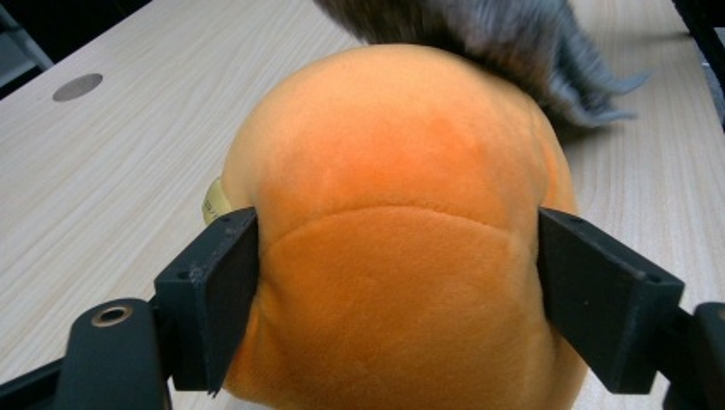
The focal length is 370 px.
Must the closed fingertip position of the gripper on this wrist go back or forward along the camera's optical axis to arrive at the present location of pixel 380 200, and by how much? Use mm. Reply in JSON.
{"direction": "back", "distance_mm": 35}

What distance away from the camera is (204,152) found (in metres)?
0.262

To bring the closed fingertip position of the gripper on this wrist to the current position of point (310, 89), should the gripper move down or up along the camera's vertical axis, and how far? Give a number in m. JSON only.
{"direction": "up", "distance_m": 0.036}

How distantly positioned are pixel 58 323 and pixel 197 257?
0.181 m

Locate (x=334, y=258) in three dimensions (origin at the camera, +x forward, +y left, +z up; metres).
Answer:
(0.079, 0.006, -0.011)

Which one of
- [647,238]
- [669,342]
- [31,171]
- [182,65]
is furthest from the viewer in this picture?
[182,65]

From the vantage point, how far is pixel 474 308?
77 millimetres

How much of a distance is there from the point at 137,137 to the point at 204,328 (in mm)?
282

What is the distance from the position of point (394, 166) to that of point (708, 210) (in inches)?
6.90

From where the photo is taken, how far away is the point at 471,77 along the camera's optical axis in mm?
95

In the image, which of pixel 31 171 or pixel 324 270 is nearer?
pixel 324 270

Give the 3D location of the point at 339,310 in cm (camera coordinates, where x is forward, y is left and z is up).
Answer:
(7.9, 0.5, -2.2)

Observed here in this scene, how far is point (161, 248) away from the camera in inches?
8.30

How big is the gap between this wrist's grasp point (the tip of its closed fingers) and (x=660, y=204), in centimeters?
14.5

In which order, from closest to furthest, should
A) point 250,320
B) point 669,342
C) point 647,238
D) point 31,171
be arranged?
1. point 669,342
2. point 250,320
3. point 647,238
4. point 31,171

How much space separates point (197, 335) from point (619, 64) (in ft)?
0.969

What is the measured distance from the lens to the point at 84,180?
26.6cm

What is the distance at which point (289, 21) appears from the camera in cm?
38.3

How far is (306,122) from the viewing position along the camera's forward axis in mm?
87

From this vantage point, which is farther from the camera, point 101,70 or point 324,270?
point 101,70

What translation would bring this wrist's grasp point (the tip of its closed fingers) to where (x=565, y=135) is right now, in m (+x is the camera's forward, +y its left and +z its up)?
(0.099, -0.107, 0.047)

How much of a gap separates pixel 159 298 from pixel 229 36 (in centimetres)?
38.7

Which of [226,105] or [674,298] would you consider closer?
[674,298]

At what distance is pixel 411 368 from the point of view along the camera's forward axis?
0.077m

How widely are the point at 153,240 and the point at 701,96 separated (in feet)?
1.088

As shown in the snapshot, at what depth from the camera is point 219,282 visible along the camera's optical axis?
0.225 ft

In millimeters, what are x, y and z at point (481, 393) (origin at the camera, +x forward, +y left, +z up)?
(78, -25, -40)
